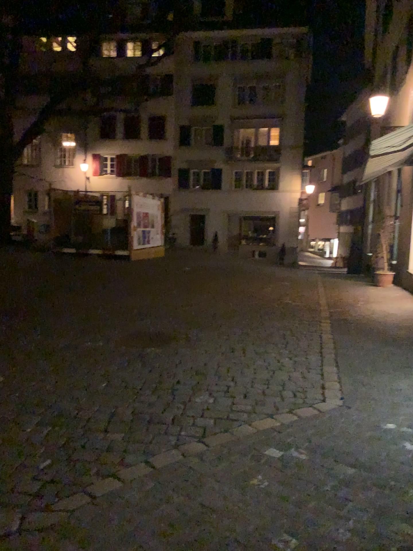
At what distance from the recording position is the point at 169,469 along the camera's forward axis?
8.73 feet

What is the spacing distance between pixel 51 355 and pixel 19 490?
2307 millimetres

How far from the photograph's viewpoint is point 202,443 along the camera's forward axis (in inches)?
116

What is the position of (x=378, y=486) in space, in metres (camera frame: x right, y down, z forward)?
(0.94, 1.18, 2.48)

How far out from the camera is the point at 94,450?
2879mm

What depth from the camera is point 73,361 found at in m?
4.49

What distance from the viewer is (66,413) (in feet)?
11.1

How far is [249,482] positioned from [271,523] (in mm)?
341

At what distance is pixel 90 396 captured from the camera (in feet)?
12.2

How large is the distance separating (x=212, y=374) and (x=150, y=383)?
1.98 ft

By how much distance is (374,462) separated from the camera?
8.91 feet

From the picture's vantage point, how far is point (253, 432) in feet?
10.2

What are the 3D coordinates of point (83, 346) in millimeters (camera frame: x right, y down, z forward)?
(-1329, 841, 4984)

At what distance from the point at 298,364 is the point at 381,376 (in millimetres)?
772

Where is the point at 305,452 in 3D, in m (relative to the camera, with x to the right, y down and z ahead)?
(0.62, 1.14, 2.85)

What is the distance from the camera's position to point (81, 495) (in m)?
2.42
